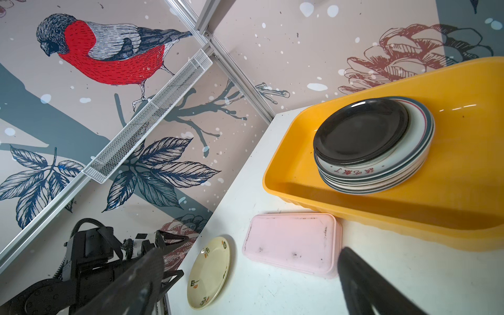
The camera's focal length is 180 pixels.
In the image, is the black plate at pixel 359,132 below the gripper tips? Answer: No
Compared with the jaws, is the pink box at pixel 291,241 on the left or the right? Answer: right
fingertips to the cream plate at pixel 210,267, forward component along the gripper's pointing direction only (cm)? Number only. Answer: 22.6
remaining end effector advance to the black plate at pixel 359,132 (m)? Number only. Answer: 0.235
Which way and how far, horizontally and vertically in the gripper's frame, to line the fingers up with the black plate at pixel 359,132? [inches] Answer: 7.8 right, 0.9 down
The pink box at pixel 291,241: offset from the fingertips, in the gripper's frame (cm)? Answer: 7.4 right, 18.3 down, 15.4 forward
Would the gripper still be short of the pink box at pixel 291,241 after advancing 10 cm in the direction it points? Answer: Yes
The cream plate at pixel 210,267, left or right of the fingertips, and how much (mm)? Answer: 101 left
